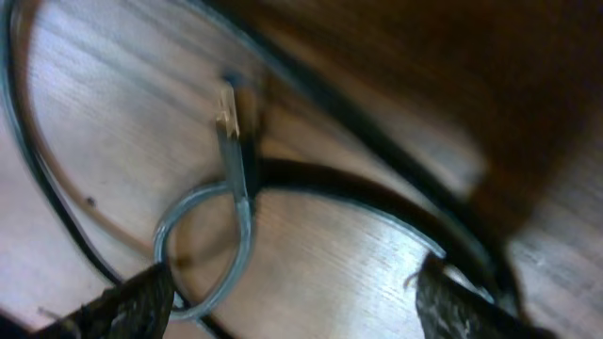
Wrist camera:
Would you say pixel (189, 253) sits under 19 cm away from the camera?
Yes
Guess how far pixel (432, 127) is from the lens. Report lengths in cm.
Estimated at 7.6 cm.
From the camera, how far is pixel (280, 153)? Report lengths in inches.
3.7 in from the camera.
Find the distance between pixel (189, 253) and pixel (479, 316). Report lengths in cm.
Roughly 11.0 cm.
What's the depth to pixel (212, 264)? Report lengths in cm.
It's 13.2 cm away.
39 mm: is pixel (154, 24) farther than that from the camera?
Yes
